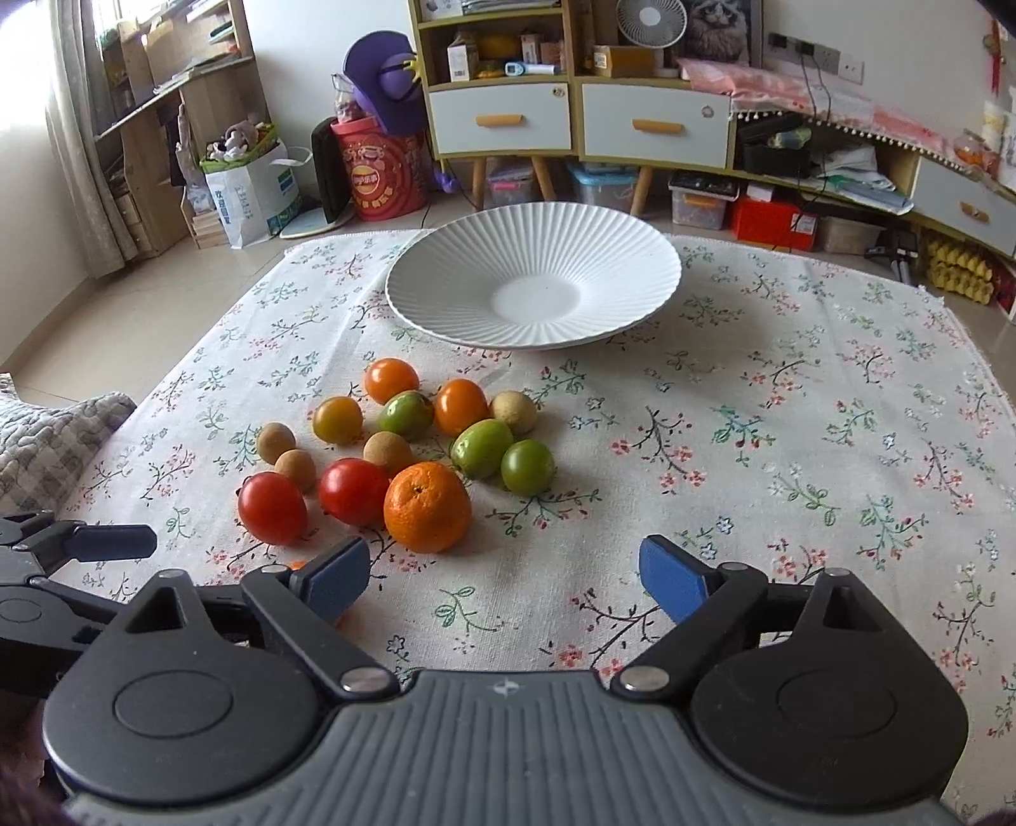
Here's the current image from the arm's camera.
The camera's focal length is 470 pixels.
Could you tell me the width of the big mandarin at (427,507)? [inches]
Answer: Something like 1.6 in.
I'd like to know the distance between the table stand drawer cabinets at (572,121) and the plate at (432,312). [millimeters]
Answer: Roughly 961 mm.
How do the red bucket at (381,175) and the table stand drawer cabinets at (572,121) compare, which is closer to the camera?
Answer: Closer: the table stand drawer cabinets
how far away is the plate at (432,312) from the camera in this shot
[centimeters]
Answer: 30.8 cm from the camera.
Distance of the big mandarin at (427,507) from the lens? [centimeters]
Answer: The big mandarin at (427,507) sits about 20.2 cm away.
